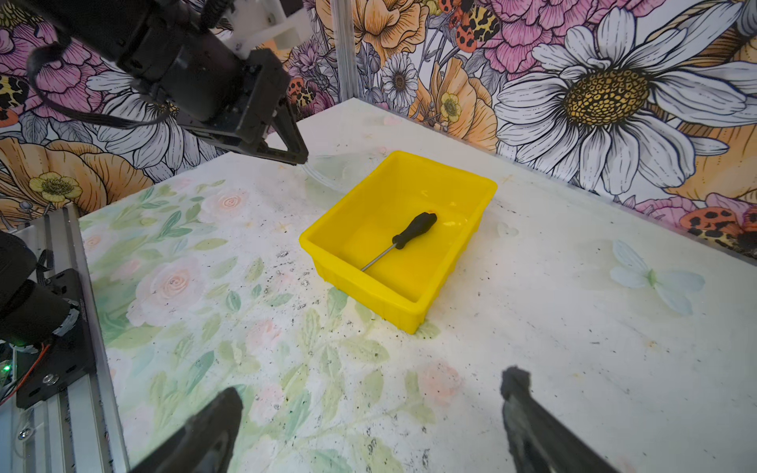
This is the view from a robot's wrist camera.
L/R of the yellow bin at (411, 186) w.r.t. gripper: Right.
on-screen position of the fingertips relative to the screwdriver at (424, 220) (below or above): Below.
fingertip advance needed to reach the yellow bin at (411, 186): 0.395 metres.
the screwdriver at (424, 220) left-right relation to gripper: Right.
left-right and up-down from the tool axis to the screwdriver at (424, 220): 0.087 metres right, then 0.062 metres down.
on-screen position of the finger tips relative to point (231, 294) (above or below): Below.
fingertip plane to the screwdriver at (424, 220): 0.322 metres.
